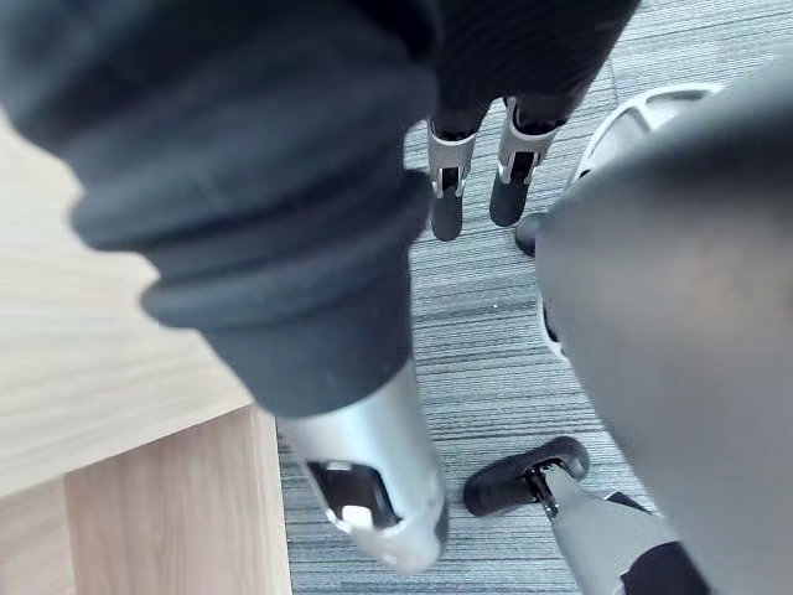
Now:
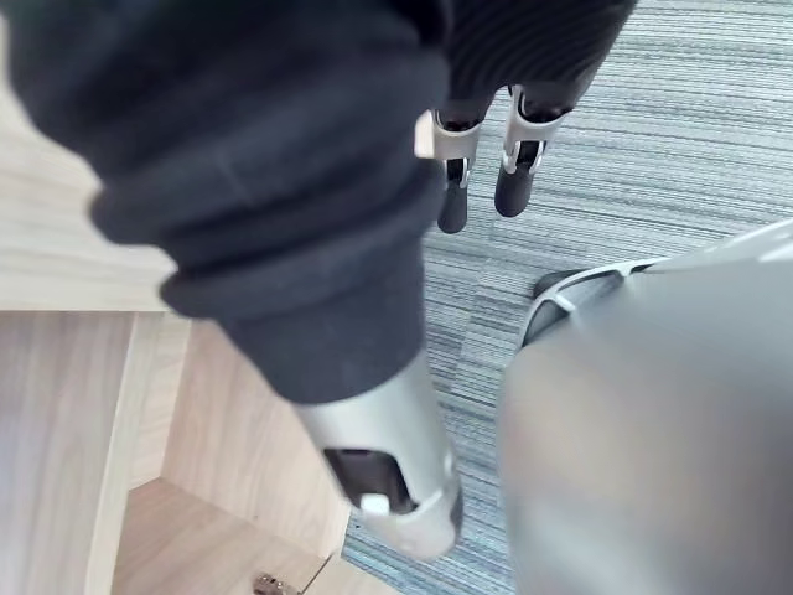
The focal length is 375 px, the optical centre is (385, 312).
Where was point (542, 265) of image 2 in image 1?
hidden
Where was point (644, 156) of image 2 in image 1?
hidden
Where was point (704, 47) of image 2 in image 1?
hidden
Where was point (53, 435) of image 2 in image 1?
out of view
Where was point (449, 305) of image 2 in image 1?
hidden
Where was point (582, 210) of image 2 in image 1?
hidden
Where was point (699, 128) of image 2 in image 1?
hidden
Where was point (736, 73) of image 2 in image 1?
hidden
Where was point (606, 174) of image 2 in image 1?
hidden
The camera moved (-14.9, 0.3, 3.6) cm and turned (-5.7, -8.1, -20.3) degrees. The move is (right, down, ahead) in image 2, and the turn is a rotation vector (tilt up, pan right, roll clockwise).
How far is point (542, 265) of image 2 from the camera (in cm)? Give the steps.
In image 1: hidden, so can't triangulate
Estimated depth: about 56.2 cm
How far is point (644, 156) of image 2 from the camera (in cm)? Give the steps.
In image 1: hidden, so can't triangulate
Estimated depth: about 51.9 cm
